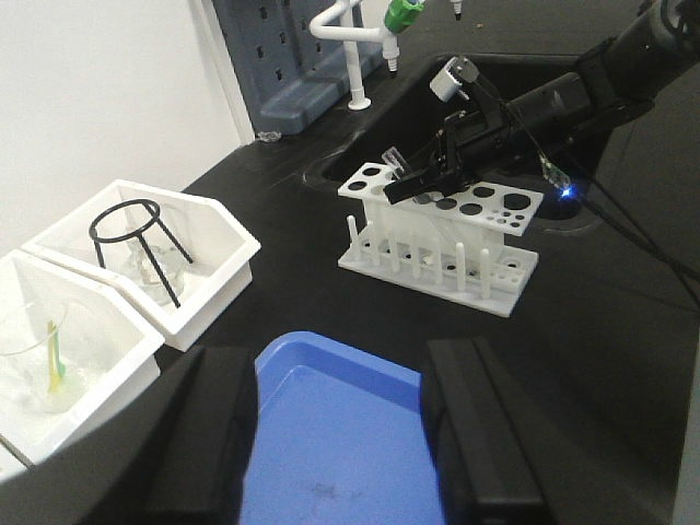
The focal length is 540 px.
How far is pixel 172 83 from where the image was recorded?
2.772ft

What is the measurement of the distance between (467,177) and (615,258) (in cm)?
21.6

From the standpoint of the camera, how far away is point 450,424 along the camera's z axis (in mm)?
96

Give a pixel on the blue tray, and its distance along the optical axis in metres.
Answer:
(327, 358), 0.538 metres

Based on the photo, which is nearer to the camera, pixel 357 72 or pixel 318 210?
pixel 318 210

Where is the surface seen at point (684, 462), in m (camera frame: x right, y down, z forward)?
(0.274, 0.176, 0.426)

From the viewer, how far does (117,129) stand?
2.570 feet

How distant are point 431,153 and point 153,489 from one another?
19.35 inches

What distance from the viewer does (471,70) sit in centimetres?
48.4

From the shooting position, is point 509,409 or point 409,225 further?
point 409,225

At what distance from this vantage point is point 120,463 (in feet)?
0.26

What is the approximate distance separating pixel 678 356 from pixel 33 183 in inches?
29.92

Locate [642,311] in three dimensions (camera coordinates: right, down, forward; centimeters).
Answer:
(30.6, 7.1, 54.4)

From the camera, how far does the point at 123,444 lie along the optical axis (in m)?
0.08

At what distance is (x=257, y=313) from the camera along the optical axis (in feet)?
2.10

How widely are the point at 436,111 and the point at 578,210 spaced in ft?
1.76

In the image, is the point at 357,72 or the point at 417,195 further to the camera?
the point at 357,72

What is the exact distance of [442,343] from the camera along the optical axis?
0.12 metres
